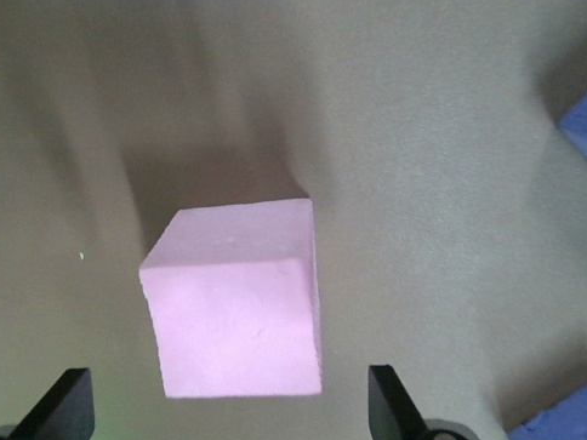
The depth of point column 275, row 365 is 168 mm.
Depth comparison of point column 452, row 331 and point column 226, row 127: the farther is point column 452, row 331.
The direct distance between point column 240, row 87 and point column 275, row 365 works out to 112 mm.
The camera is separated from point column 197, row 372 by 170 mm.
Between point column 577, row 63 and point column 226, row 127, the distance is 146 mm.
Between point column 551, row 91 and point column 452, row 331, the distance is 121 mm.
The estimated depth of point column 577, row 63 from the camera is 193 mm.
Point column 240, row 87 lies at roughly 195 mm from the camera.
